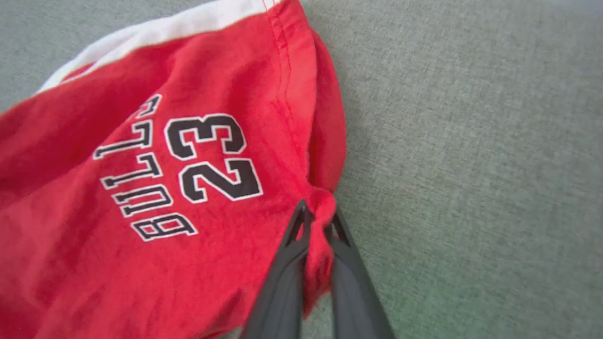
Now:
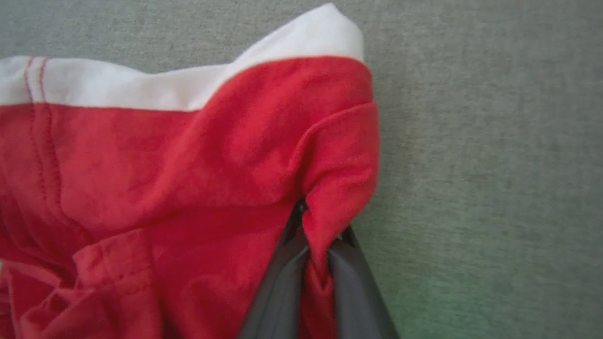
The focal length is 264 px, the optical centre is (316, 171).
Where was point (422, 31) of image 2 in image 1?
out of view
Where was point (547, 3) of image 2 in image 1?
out of view
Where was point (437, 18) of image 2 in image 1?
out of view
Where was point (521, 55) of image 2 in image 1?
out of view
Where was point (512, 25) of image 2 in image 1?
out of view
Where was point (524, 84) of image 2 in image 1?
out of view
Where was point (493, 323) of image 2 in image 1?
out of view
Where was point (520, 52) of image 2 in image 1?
out of view
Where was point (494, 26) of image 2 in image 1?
out of view
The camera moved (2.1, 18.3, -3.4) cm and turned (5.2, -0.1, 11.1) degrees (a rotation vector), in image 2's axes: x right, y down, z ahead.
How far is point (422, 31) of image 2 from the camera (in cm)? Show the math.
In image 1: out of view, so can't triangulate
Estimated depth ~ 12.1 cm
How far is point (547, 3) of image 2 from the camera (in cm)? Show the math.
In image 1: out of view, so can't triangulate
Estimated depth ~ 11.6 cm
